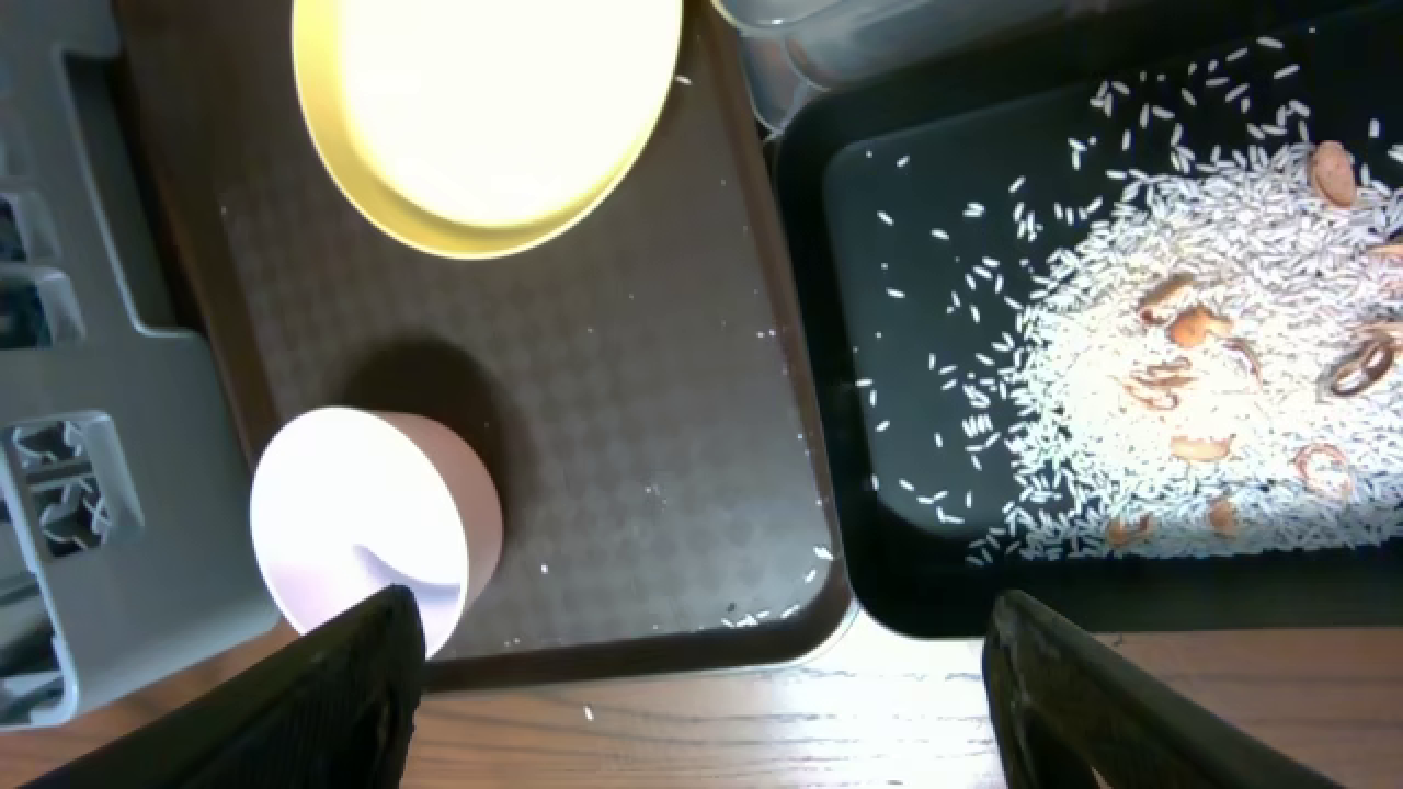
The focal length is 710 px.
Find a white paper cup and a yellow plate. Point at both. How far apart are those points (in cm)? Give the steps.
White paper cup: at (378, 507), depth ≈ 35.1 cm
Yellow plate: at (478, 99), depth ≈ 31.0 cm
Offset in the image plane ≈ 19.5 cm
Depth offset = 35.1 - 31.0 = 4.1 cm
Distance = sqrt(offset in the image plane^2 + depth offset^2) = sqrt(19.5^2 + 4.1^2) = 19.9 cm
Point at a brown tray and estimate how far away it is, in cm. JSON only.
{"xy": [601, 351], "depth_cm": 30.9}
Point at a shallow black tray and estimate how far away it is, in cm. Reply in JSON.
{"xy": [976, 112], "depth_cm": 24.8}
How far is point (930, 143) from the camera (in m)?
0.26
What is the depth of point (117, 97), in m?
0.38
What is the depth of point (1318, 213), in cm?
21.9
